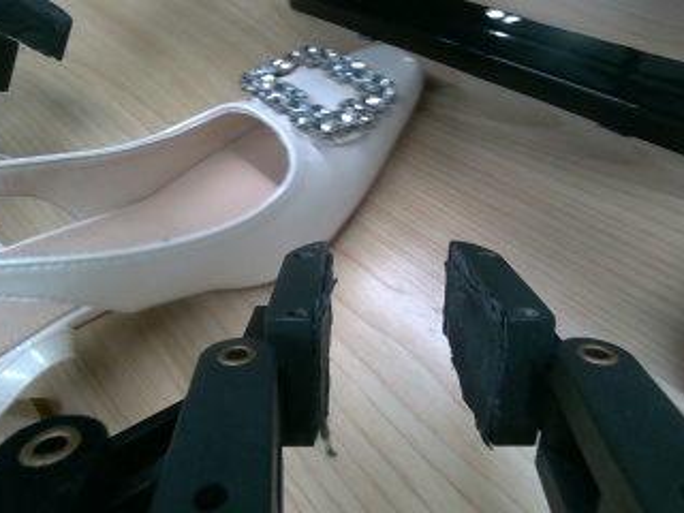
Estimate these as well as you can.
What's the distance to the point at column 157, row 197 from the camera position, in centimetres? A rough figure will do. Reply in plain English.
The distance from the camera to the point at column 157, row 197 is 20 cm.
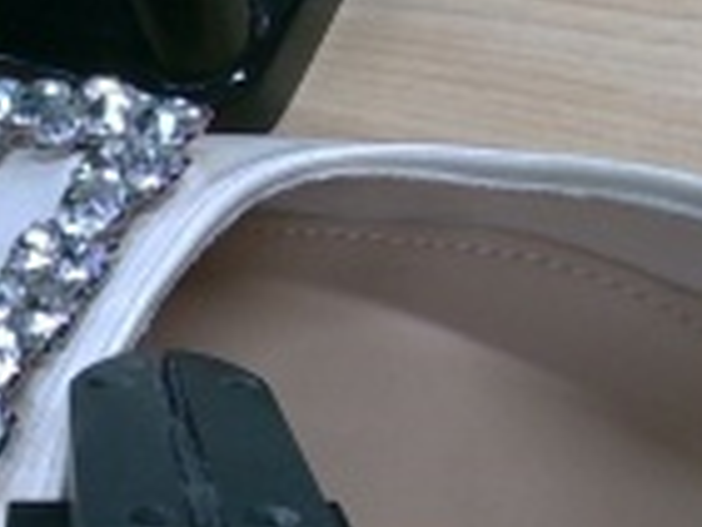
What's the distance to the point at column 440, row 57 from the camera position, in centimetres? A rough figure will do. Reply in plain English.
The distance from the camera to the point at column 440, row 57 is 17 cm.
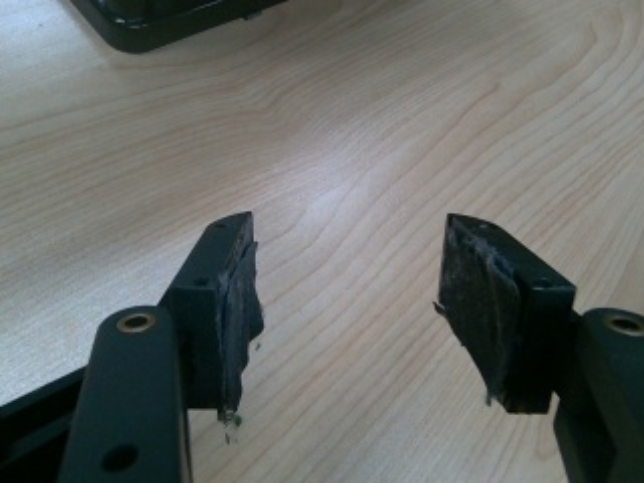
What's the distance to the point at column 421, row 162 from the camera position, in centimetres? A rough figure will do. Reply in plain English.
The distance from the camera to the point at column 421, row 162 is 21 cm.
